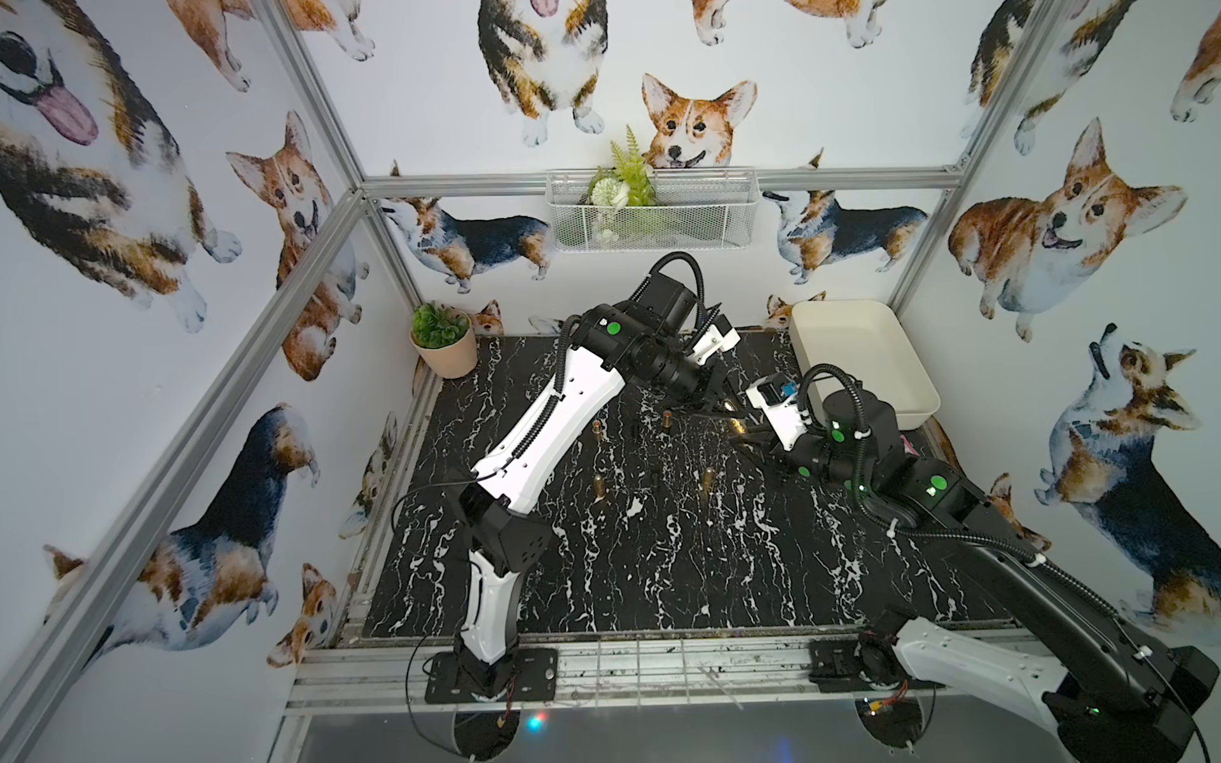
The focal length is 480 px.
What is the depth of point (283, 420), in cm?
73.0
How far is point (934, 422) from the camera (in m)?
1.10
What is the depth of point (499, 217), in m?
1.01
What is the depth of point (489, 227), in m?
1.04
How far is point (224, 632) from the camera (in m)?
0.62
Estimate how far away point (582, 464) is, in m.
1.00
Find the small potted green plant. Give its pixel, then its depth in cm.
(444, 337), 105.2 cm
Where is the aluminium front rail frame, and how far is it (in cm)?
(702, 672), 76.2 cm
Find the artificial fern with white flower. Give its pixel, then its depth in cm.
(626, 182), 83.2 cm
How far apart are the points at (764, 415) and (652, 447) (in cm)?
46.2
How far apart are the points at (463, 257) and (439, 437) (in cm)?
41.0
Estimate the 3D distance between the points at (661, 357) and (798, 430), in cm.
19.9
